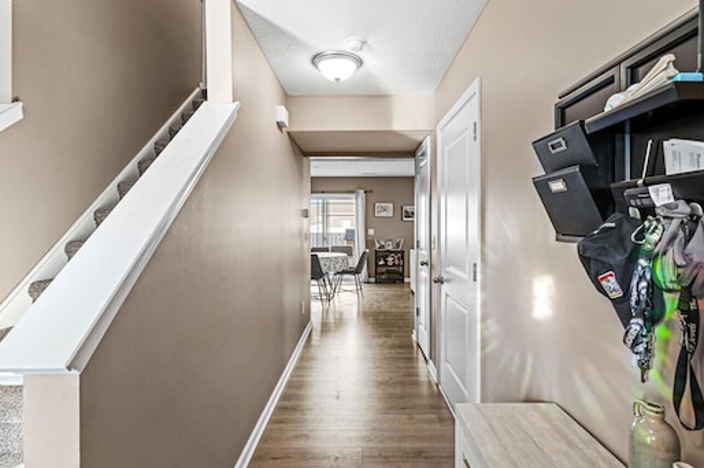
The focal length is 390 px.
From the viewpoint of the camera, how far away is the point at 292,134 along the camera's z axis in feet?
12.1

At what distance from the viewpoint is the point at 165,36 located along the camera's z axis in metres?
3.28

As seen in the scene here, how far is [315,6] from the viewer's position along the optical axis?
6.92ft

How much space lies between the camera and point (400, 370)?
3.54m

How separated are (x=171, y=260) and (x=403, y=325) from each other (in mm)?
4175

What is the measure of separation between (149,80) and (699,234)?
11.4 ft

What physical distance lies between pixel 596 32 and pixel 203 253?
1.59 m

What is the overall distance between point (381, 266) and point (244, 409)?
7307 mm

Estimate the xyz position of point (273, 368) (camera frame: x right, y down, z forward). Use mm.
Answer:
(-589, 1008, 2905)

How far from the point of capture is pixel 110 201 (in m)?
2.59

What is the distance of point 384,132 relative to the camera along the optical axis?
364 cm

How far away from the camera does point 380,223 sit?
9.73 meters

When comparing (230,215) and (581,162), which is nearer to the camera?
(581,162)

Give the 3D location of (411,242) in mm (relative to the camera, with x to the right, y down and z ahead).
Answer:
(1512, 220, 9774)

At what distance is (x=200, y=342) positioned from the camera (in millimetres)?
1619

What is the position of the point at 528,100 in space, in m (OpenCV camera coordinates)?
(0.71, -0.54, 1.55)

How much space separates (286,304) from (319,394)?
0.82 metres

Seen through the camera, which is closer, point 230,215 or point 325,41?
point 230,215

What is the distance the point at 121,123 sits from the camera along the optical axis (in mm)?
2726

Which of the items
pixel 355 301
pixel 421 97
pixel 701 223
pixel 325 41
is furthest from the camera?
pixel 355 301

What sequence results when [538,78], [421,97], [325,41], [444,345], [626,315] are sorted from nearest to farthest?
1. [626,315]
2. [538,78]
3. [325,41]
4. [444,345]
5. [421,97]

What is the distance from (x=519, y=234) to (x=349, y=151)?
313 centimetres

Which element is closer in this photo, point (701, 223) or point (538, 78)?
point (701, 223)
